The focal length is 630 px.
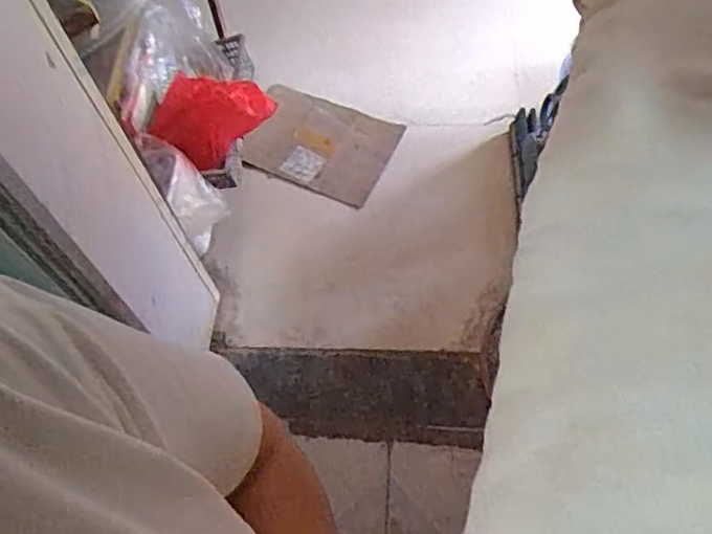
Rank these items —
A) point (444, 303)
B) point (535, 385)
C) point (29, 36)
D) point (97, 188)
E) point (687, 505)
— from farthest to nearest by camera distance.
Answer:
point (444, 303) → point (97, 188) → point (29, 36) → point (535, 385) → point (687, 505)

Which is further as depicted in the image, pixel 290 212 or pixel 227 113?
pixel 290 212

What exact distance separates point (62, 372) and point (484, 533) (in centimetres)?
16.5

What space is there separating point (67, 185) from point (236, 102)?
0.502 m

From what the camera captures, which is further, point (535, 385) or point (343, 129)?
point (343, 129)

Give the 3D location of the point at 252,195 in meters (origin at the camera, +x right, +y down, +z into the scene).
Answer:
(-0.273, -0.190, 1.682)

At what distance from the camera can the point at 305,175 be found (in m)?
1.748

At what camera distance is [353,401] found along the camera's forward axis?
147.9 centimetres

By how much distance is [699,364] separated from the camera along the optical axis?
7.43 inches

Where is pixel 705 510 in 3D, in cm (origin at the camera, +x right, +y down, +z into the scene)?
(9.2, 6.4, 16.7)

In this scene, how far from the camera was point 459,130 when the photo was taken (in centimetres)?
184.1

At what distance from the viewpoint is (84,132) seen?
3.241ft

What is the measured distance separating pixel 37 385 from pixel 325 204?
59.21 inches

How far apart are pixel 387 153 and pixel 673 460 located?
5.262ft

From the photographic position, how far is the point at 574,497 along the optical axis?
189 mm

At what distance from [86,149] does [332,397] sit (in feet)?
2.563

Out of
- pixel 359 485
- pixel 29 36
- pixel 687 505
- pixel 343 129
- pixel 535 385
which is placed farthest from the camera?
pixel 343 129

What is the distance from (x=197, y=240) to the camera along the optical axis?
56.85 inches

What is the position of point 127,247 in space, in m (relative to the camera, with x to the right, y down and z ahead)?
(-0.416, -0.035, 1.153)

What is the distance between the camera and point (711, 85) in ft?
0.754

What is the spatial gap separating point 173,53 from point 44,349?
1507mm

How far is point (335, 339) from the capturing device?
1.555 m

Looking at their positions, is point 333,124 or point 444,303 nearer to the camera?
point 444,303
